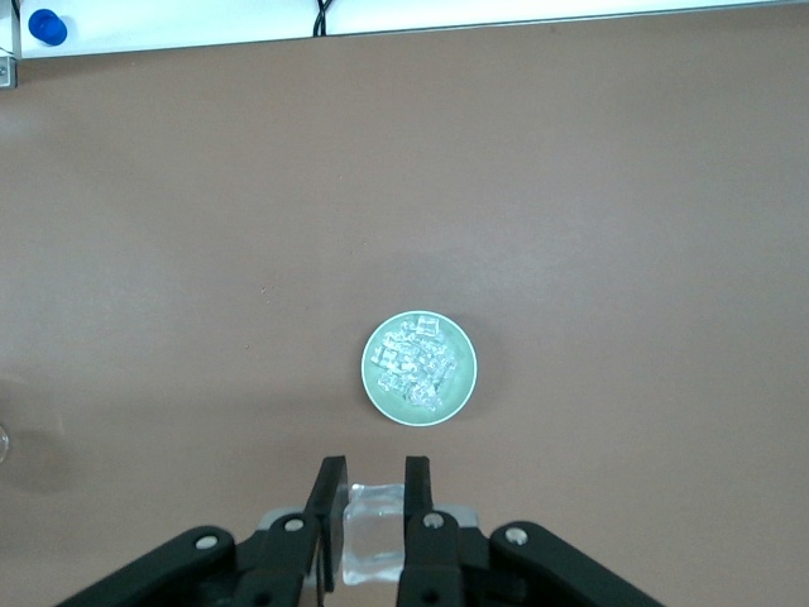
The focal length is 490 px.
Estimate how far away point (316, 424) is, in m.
0.627
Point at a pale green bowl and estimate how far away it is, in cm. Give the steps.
Pixel: (456, 391)
Edges: (362, 368), (477, 368)
Span in pixels = 477 - 362 = 115 px
Physical span ≈ 13.6 cm
Distance = focal length × physical span / span in pixels = 490 × 13.6 / 115 = 57.9 cm
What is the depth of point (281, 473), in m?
0.628
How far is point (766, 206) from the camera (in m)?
0.603
